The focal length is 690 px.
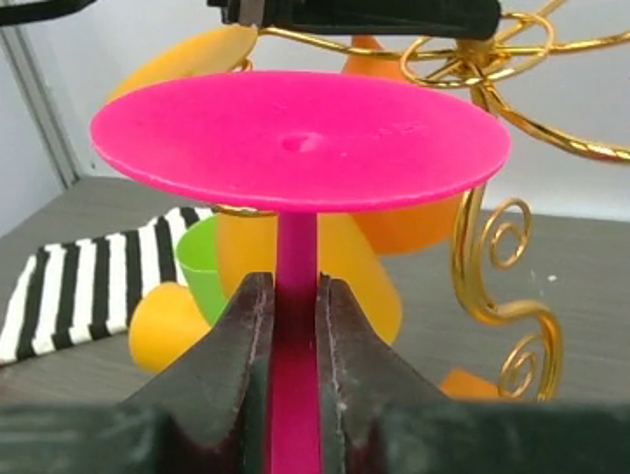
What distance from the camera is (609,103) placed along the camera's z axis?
0.658 m

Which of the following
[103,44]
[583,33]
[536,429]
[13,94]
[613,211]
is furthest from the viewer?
[13,94]

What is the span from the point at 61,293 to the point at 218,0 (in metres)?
0.624

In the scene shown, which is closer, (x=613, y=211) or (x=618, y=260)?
(x=618, y=260)

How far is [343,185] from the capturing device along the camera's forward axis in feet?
0.353

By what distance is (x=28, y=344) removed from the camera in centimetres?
68.9

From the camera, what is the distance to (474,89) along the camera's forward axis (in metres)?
0.251

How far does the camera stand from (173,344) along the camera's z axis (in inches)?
22.13

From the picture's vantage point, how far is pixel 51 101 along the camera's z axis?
1008 millimetres

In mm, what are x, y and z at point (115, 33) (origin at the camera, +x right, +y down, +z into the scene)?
(-262, -267, 885)

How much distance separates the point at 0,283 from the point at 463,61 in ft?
2.382

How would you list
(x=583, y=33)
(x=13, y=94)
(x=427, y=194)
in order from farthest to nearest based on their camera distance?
(x=13, y=94), (x=583, y=33), (x=427, y=194)

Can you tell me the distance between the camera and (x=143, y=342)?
22.58 inches

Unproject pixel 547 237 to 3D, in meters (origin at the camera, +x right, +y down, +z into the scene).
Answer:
(0.233, 0.000, 0.687)

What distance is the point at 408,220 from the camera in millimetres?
362

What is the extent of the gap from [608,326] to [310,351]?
0.507 meters

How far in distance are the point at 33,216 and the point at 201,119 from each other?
2.963ft

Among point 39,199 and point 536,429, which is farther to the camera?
point 39,199

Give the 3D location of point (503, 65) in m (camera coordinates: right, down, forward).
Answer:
(0.070, -0.064, 0.251)

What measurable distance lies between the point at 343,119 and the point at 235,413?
7.6 cm

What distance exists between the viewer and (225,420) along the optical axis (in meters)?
0.072

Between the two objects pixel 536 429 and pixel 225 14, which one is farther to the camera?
pixel 225 14

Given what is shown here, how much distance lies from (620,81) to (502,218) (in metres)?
0.179
